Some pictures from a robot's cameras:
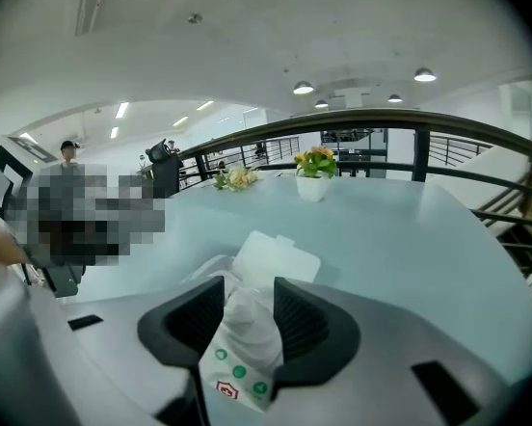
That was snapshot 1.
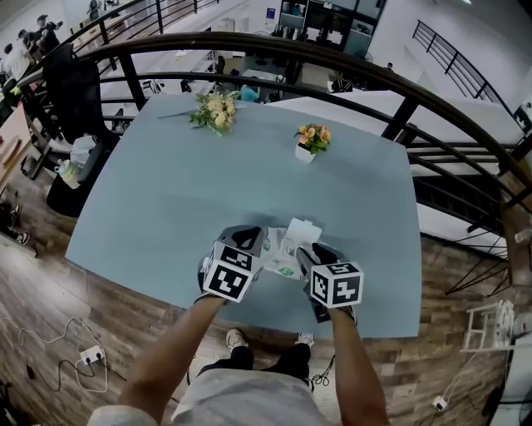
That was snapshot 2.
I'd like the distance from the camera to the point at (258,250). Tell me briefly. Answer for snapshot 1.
That's 16.5 centimetres.
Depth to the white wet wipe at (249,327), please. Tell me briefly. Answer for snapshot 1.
9.7 centimetres from the camera.
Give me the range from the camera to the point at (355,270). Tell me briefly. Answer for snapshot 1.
It's 17.9 centimetres away.
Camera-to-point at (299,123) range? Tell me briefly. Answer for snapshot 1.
Roughly 60.5 centimetres from the viewpoint.
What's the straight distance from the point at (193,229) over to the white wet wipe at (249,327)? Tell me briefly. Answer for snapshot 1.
It comes to 30.0 centimetres.
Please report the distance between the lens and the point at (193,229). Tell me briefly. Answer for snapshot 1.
33.9 centimetres or so.
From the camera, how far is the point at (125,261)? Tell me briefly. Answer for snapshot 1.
The depth is 23.9 centimetres.
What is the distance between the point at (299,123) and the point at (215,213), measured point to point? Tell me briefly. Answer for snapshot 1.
Estimated: 55.5 centimetres.
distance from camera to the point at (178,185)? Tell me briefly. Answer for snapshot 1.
Somewhere near 104.9 centimetres.
